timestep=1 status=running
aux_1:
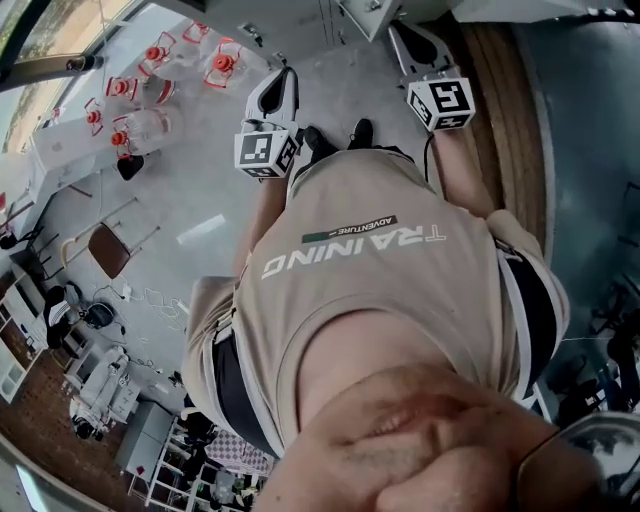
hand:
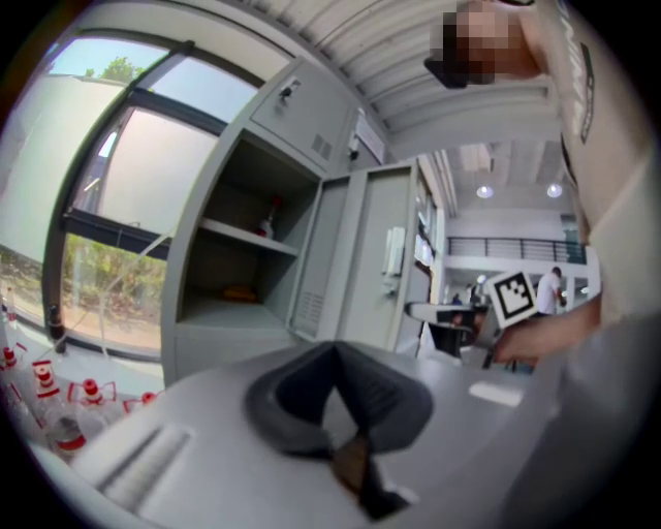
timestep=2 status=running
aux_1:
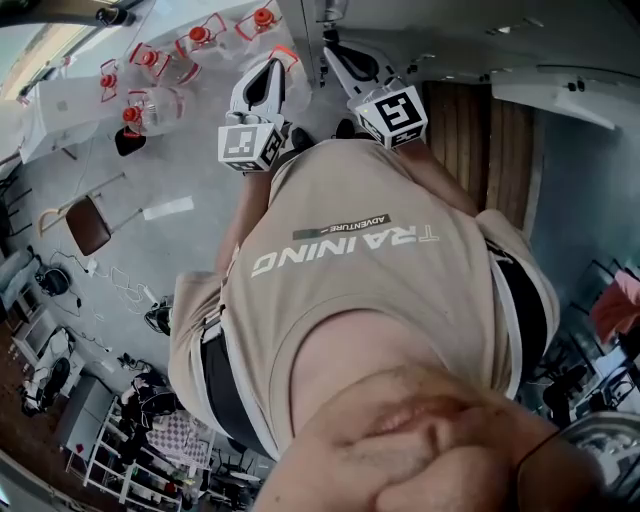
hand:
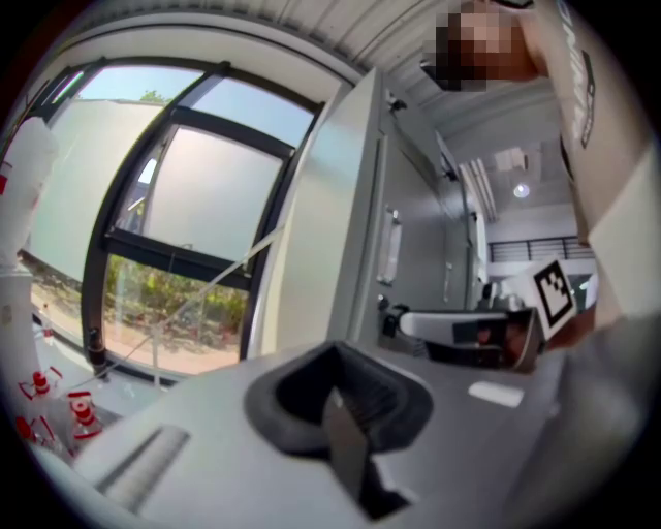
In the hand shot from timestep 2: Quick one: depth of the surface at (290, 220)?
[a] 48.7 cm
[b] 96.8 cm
[a] 48.7 cm

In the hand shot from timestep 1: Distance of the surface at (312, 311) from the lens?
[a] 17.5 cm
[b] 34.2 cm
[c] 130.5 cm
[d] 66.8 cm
[b] 34.2 cm

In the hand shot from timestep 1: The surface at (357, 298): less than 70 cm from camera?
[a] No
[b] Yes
[b] Yes

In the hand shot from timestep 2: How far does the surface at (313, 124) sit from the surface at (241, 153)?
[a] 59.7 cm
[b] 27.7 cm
[a] 59.7 cm

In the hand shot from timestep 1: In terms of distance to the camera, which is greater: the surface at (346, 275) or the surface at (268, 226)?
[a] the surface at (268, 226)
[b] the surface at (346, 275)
[a] the surface at (268, 226)

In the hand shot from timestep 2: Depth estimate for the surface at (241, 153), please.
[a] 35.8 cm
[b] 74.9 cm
[b] 74.9 cm

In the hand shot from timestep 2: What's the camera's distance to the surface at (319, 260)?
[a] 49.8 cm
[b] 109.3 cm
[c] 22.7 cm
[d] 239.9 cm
[c] 22.7 cm

